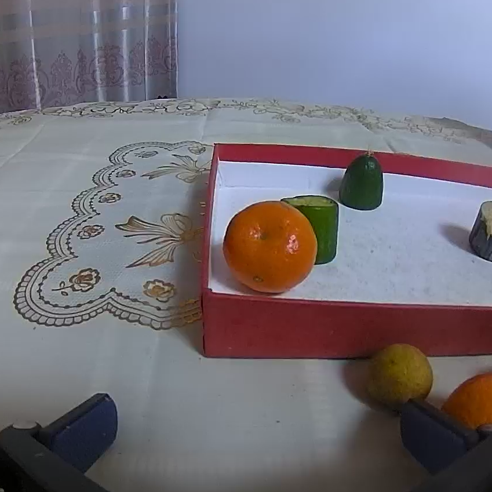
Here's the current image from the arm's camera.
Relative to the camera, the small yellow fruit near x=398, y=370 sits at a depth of 6.0 inches.
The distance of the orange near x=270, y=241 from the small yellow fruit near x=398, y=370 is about 3.2 inches.
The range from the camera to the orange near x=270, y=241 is 7.7 inches.
